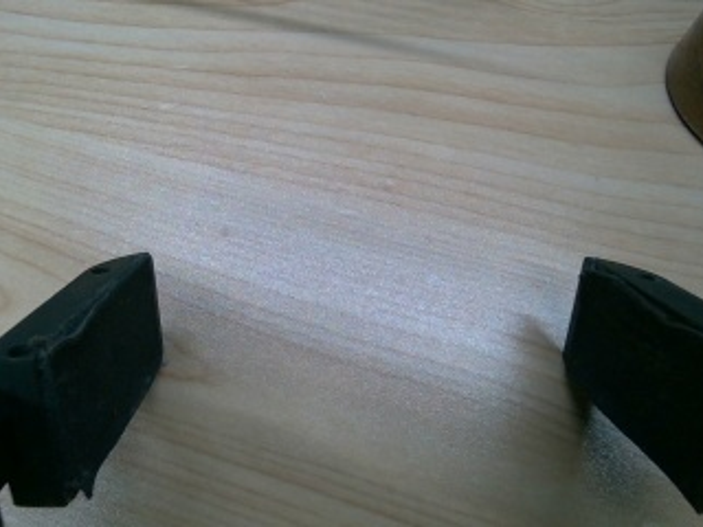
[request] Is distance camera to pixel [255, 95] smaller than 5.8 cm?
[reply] nope
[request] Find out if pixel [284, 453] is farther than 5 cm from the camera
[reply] yep
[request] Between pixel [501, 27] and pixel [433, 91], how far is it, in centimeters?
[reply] ~3.5 cm
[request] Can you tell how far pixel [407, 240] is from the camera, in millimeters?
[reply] ~114 mm
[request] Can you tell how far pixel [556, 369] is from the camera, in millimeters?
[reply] ~103 mm
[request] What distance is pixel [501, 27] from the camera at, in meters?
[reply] ~0.148 m
